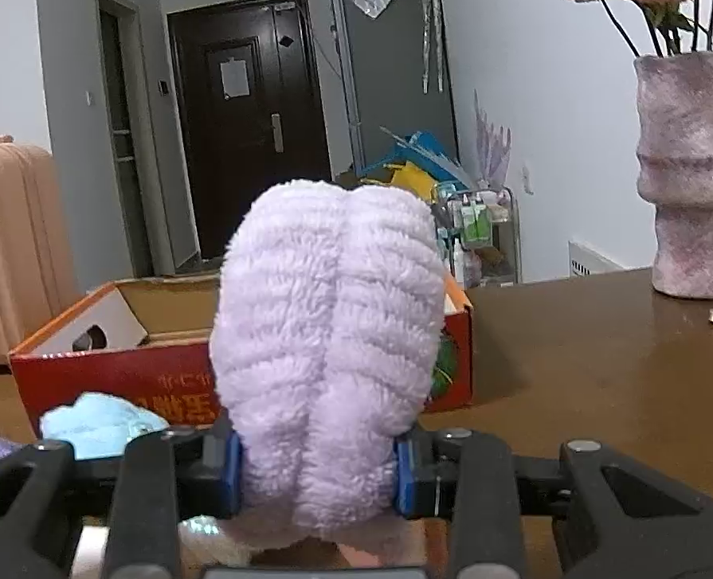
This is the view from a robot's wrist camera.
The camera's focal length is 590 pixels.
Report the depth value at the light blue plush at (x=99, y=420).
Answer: approximately 0.33 m
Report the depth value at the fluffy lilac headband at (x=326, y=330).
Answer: approximately 0.12 m
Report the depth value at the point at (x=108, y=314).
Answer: approximately 0.55 m
